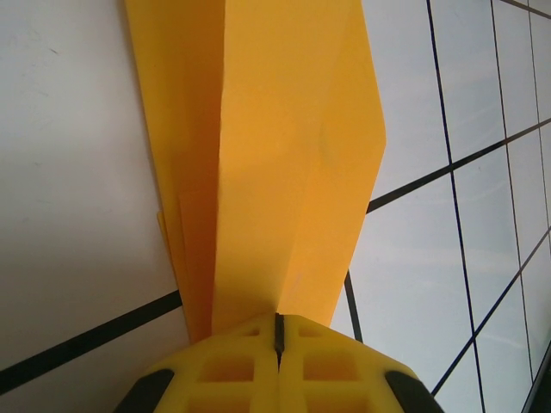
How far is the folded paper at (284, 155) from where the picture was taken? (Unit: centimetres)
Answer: 9.1 centimeters.
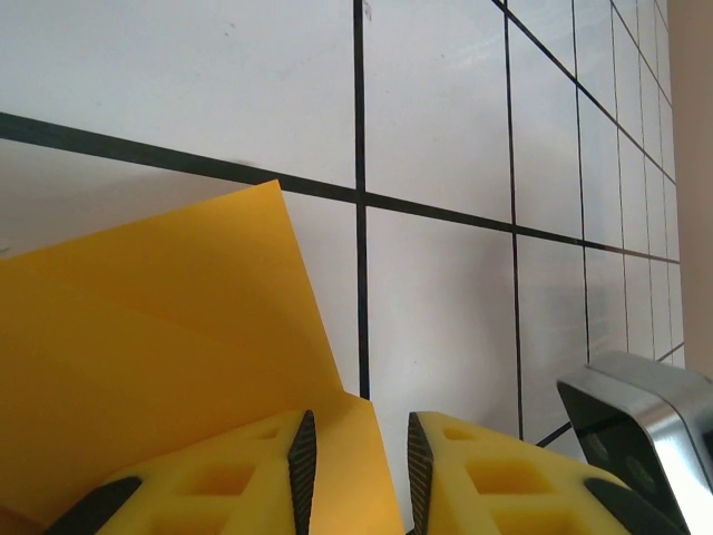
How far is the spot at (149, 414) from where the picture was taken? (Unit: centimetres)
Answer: 7.5 centimeters.
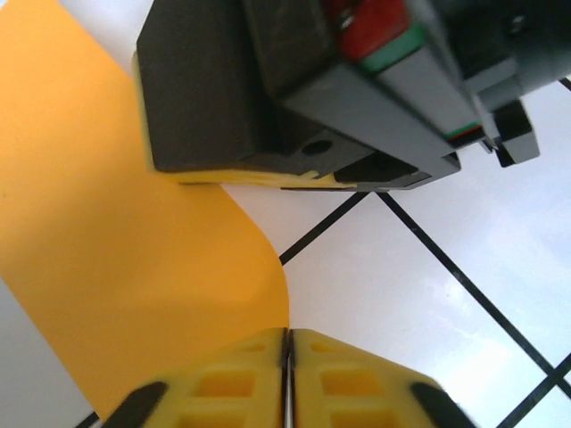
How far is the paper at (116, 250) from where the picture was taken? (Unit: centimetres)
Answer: 14.2 centimeters.
